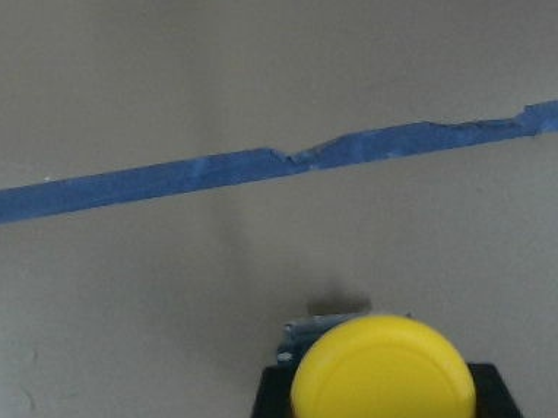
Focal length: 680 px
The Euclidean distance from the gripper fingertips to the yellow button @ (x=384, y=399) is 22 mm.
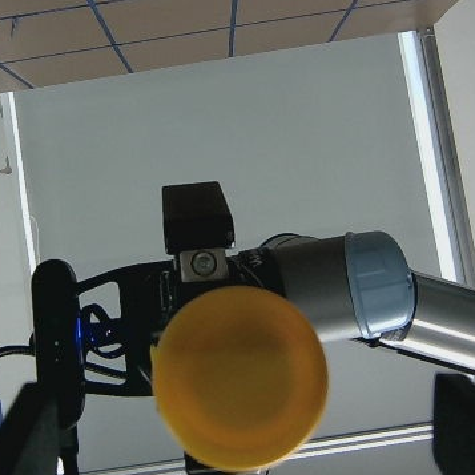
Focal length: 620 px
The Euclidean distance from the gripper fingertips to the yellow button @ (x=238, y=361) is 24 mm.
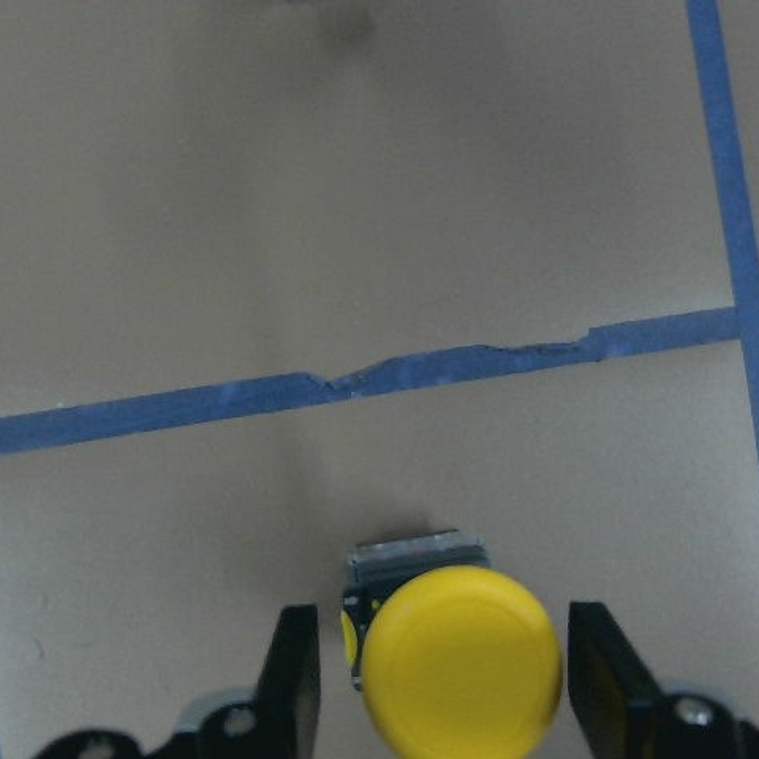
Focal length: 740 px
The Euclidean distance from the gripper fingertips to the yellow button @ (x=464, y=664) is 24 mm.
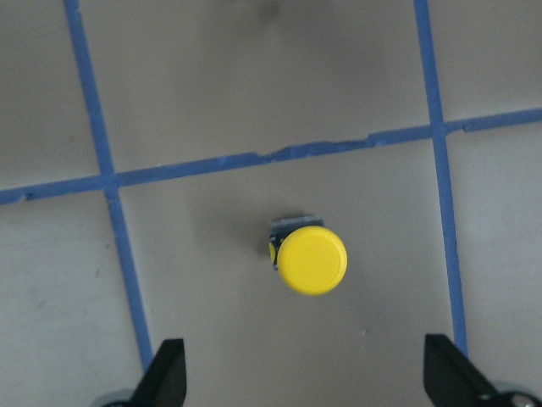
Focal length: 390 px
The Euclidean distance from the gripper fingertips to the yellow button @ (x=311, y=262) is 59 mm.
